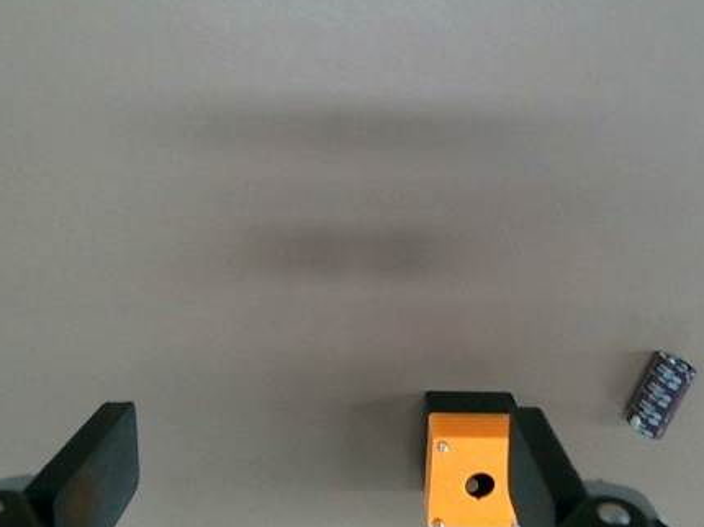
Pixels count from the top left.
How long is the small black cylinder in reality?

65 millimetres

